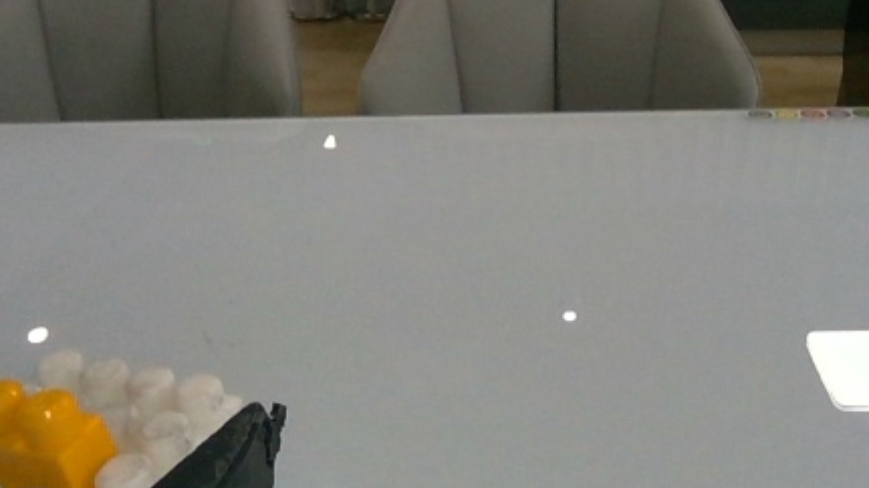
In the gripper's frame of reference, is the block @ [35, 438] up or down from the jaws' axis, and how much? Down 20.0cm.
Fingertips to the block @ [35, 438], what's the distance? ~36.0cm.
